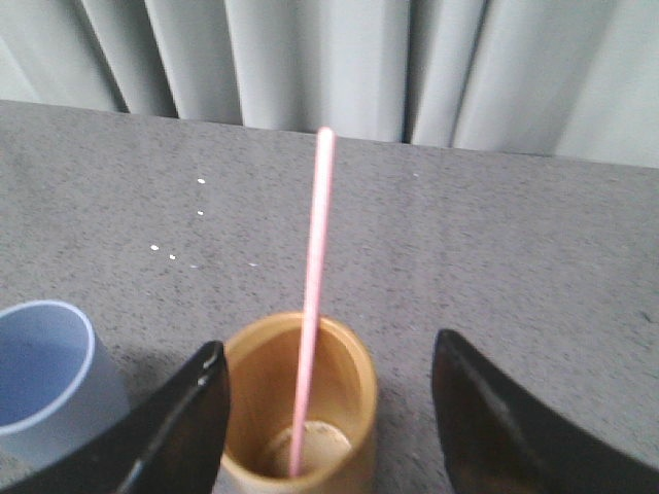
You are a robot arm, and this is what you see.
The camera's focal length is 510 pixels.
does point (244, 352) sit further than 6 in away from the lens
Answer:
yes
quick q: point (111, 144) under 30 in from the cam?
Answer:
yes
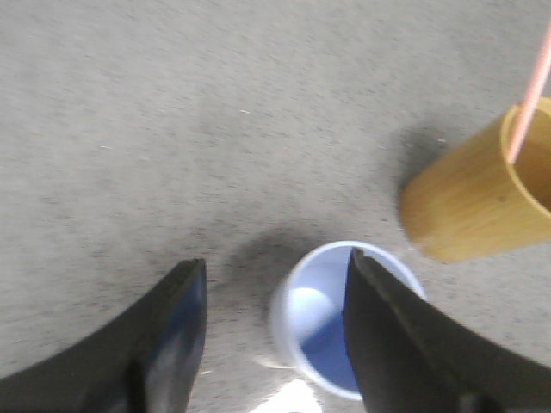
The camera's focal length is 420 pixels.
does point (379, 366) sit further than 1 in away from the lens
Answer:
yes
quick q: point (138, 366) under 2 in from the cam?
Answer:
no
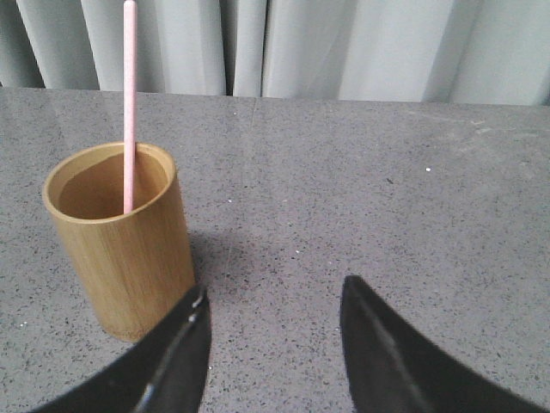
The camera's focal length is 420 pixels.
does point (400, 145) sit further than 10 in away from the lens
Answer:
yes
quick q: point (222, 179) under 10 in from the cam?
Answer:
no
